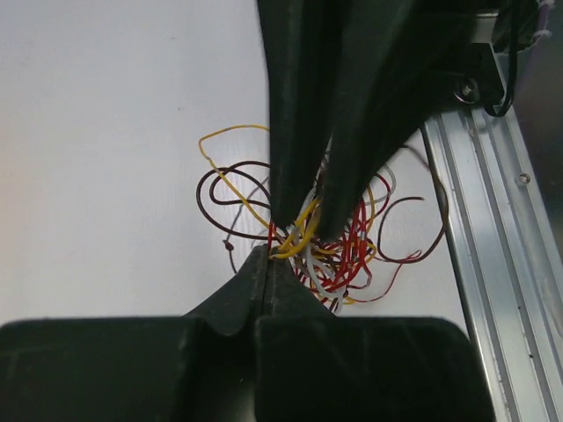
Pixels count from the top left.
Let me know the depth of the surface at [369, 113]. 0.087 m
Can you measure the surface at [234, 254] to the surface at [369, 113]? 0.247 m
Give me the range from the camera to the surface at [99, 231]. 0.328 m
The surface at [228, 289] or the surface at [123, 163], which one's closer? the surface at [228, 289]
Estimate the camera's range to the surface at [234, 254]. 0.316 m
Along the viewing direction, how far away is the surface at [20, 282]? 0.319 m
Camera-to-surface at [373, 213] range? 0.313 m
